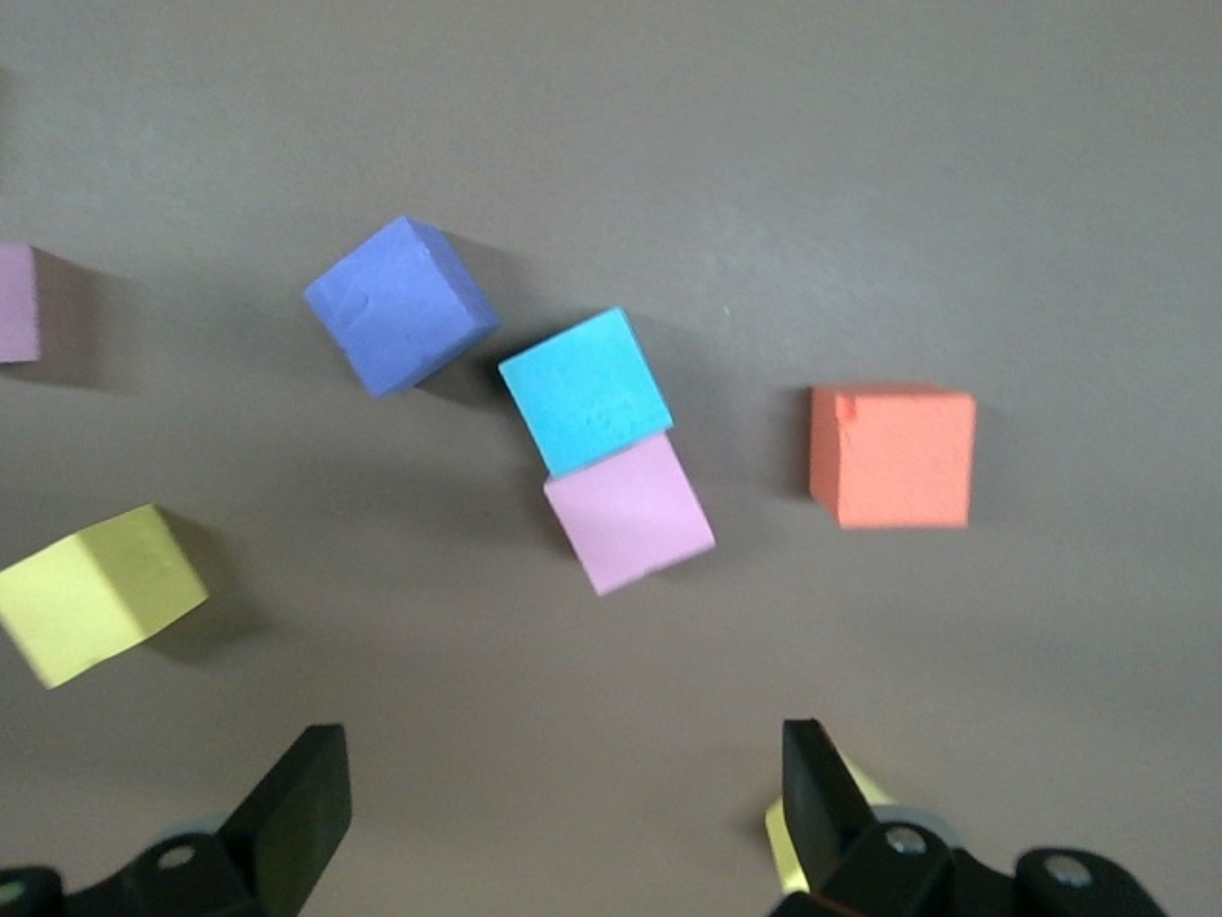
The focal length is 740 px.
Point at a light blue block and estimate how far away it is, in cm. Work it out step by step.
Position in the image: (583, 386)
Opposite edges: (525, 421), (647, 365)
Size in the image = sqrt((647 - 525)^2 + (421 - 365)^2) = 134 px
Actual size ≈ 6.1 cm
Distance = focal length * actual size / size in the image = 740 * 6.1 / 134 = 33.7 cm
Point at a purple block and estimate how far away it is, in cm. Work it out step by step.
Position in the image: (631, 514)
Opposite edges: (570, 540), (691, 487)
Size in the image = sqrt((691 - 570)^2 + (540 - 487)^2) = 132 px
Actual size ≈ 6.2 cm
Distance = focal length * actual size / size in the image = 740 * 6.2 / 132 = 34.8 cm
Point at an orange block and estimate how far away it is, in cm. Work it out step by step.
Position in the image: (888, 444)
Opposite edges: (812, 455), (970, 455)
Size in the image = 970 - 812 = 158 px
Actual size ≈ 7.3 cm
Distance = focal length * actual size / size in the image = 740 * 7.3 / 158 = 34.2 cm
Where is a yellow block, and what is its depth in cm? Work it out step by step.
Position in the image: (96, 593)
Opposite edges: (67, 537), (125, 649)
Size in the image = sqrt((125 - 67)^2 + (649 - 537)^2) = 126 px
Actual size ≈ 6.2 cm
Distance = focal length * actual size / size in the image = 740 * 6.2 / 126 = 36.4 cm
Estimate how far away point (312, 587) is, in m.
0.42
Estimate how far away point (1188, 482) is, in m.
0.39
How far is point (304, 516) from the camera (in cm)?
41.0
